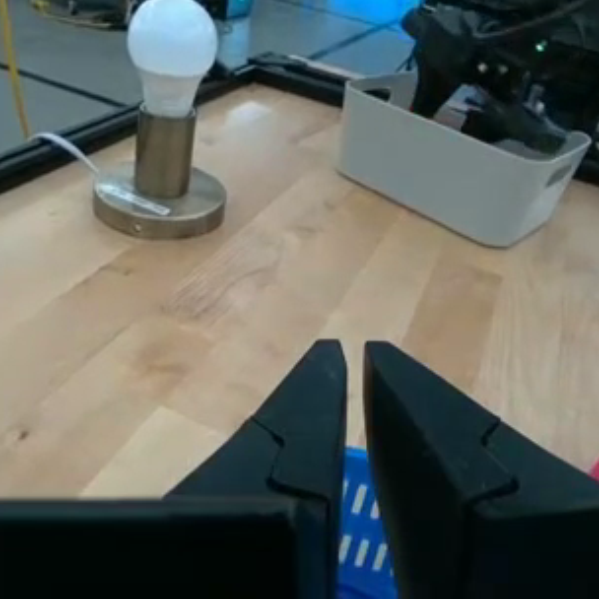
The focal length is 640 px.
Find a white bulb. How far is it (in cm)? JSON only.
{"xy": [172, 40], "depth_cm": 40.3}
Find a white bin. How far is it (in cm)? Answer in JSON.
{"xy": [487, 188], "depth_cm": 50.1}
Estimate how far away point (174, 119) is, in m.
0.436
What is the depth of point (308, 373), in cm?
9.1
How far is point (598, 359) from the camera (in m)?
0.415
